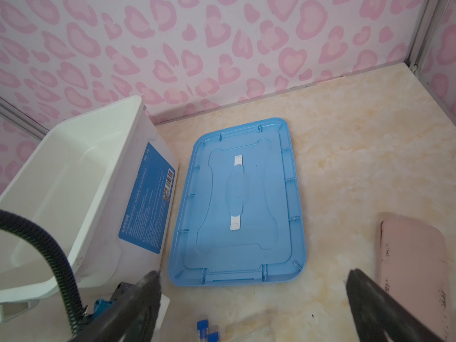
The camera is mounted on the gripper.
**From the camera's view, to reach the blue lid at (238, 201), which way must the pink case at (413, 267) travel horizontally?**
Left

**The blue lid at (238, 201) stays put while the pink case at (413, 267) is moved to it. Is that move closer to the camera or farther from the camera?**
Farther

